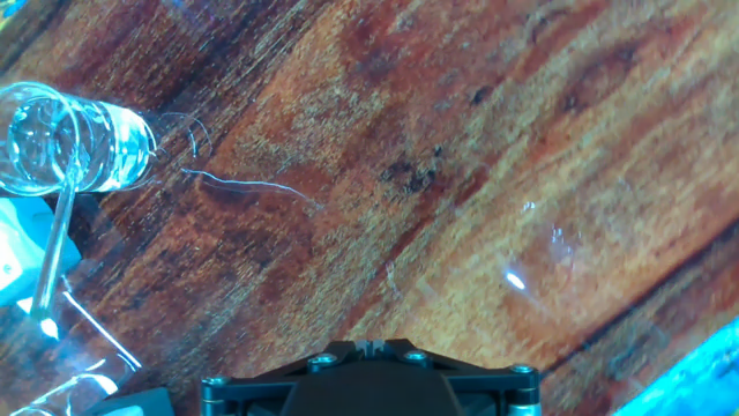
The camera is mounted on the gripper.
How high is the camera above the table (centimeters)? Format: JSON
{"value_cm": 44.1}

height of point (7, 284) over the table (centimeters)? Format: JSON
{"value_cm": 7.0}

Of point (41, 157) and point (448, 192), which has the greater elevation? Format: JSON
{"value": "point (41, 157)"}

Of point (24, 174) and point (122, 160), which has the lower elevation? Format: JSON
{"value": "point (122, 160)"}

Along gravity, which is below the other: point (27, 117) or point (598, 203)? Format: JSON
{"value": "point (598, 203)"}

